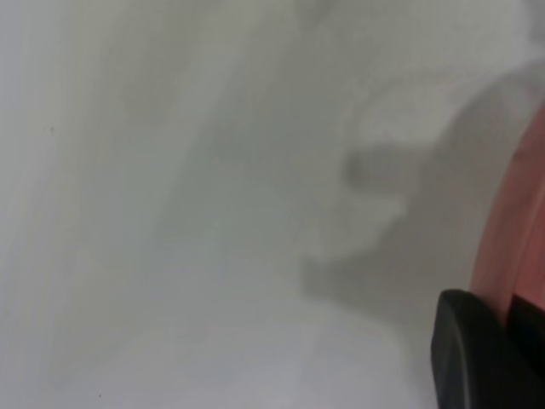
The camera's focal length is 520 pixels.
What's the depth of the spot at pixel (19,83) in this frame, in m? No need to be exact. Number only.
0.38
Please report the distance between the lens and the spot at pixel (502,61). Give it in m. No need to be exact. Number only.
0.31
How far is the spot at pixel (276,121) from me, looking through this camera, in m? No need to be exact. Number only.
0.34
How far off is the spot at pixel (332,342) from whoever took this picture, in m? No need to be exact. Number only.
0.34
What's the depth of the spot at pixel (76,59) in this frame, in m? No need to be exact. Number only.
0.37
